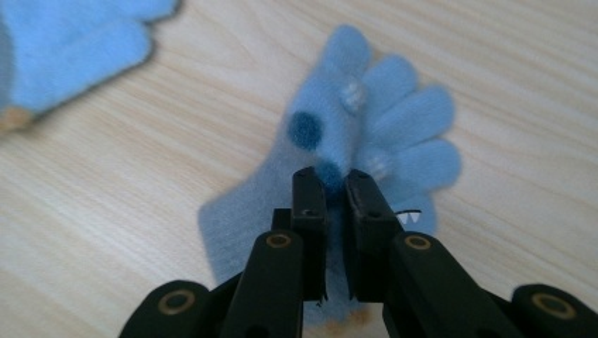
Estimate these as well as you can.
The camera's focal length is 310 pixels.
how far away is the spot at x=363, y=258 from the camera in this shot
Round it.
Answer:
7 cm
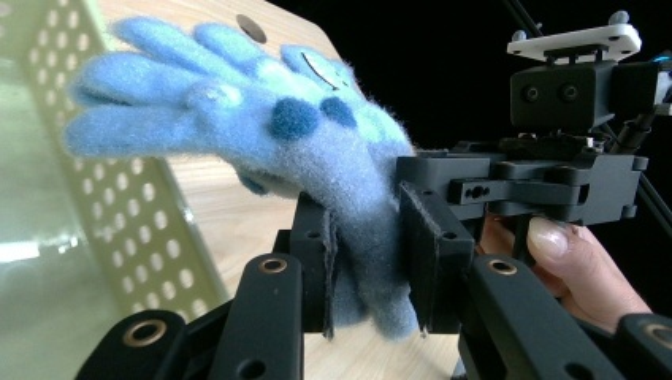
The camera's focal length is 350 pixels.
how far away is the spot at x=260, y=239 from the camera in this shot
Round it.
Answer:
29 cm
